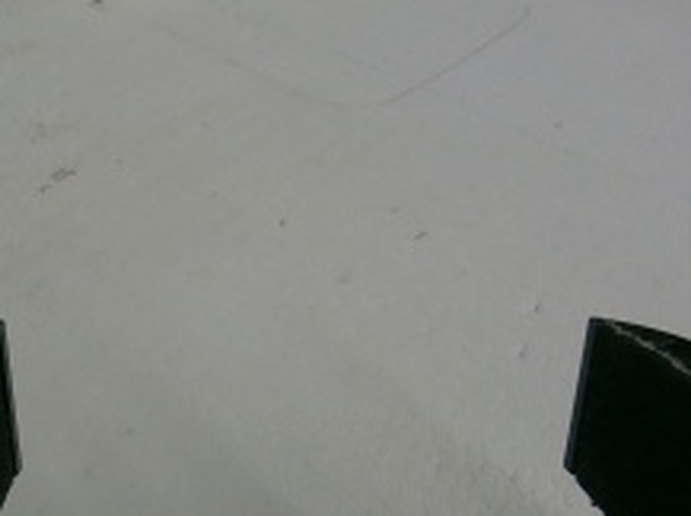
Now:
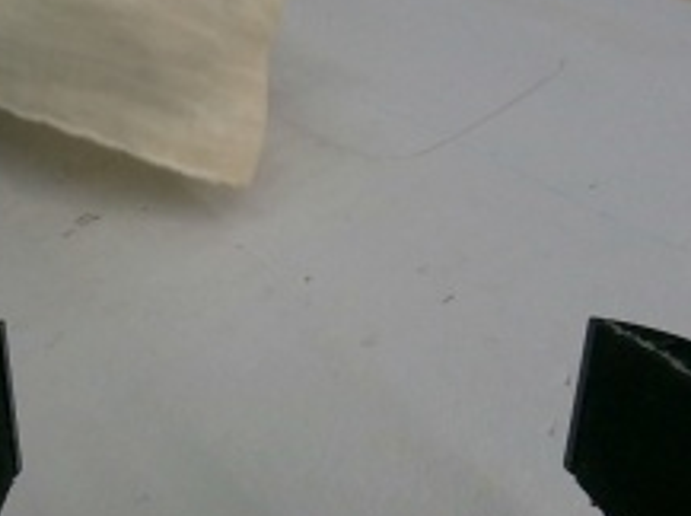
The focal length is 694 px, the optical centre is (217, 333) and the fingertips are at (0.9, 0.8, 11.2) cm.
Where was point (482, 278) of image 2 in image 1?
[452, 215]
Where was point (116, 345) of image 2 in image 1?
[95, 291]
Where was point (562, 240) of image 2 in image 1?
[529, 178]
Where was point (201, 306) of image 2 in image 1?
[179, 251]
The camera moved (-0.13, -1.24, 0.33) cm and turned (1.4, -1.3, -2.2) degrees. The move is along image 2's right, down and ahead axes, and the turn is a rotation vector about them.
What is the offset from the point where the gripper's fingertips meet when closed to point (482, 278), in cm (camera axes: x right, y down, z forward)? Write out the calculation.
Same point in image 1: (452, 215)
Lens distortion: small
Without the rotation = (452, 215) rotated by (-1.4, 1.3, 2.2) degrees = (473, 241)
Shift in y = 241 - 278 = -37 px
Pixels from centre = 241 - 333 = -92 px
Depth = (focal length * move down - pixels from centre * move ahead) / shift = (694 * (-1.24) - (-92) * 0.33) / (-37) = (-860.56 - (-30.36)) / (-37) = -830.2 / (-37) = 22.4 cm
Right of the camera = (x - centre x) * depth / focal length = (482 - 217) * 22.4 / 694 = 8.6 cm
Down from the camera = (y - centre y) * depth / focal length = (278 - 333) * 22.4 / 694 = -1.8 cm
From the fingertips = (right, down, depth) - fingertips = (8.6, -1.8, 22.4) - (0.9, 0.8, 11.2) = (7.7, -2.6, 11.2) cm
Between the fingers? no
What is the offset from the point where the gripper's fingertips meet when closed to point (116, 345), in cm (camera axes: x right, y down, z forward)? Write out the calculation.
Same point in image 1: (95, 291)
Lens distortion: small
Without the rotation = (95, 291) rotated by (-1.4, 1.3, 2.2) degrees = (113, 304)
Shift in y = 304 - 345 = -41 px
Pixels from centre = 304 - 333 = -29 px
Depth = (focal length * move down - pixels from centre * move ahead) / shift = (694 * (-1.24) - (-29) * 0.33) / (-41) = (-860.56 - (-9.57)) / (-41) = -850.99 / (-41) = 20.8 cm
Right of the camera = (x - centre x) * depth / focal length = (116 - 217) * 20.8 / 694 = -3.0 cm
Down from the camera = (y - centre y) * depth / focal length = (345 - 333) * 20.8 / 694 = 0.4 cm
From the fingertips = (right, down, depth) - fingertips = (-3.0, 0.4, 20.8) - (0.9, 0.8, 11.2) = (-3.9, -0.4, 9.6) cm
Between the fingers? no
